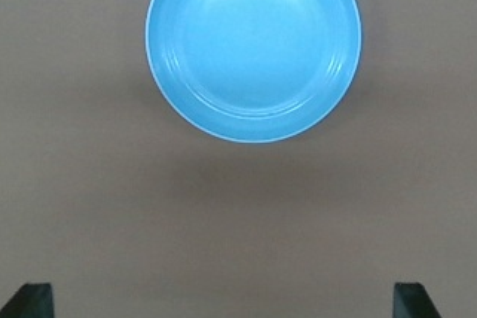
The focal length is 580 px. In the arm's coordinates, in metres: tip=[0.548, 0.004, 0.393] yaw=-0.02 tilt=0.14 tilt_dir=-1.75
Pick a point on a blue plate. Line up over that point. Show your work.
Blue plate: at (251, 27)
Spot straight below the gripper: (259, 52)
Gap right in the image ≈ -0.006 m
Gap up in the image ≈ 0.024 m
Image right, in the arm's axes = (cos(yaw), sin(yaw)) = (cos(-0.02), sin(-0.02)) = (1.000, -0.020)
Image up, in the arm's axes = (-sin(yaw), cos(yaw)) = (0.020, 1.000)
Move = gap right × image right + gap up × image up = -0.006 × (1.000, -0.020) + 0.024 × (0.020, 1.000) = (-0.006, 0.024) m
New position = tip + move = (0.548, 0.004) + (-0.006, 0.024) = (0.542, 0.028) m
Distance to move = √((-0.006)² + 0.024²) = 0.025 m
Lined up before the move (within 0.02 m)? 0.025 ≥ 0.02, so no
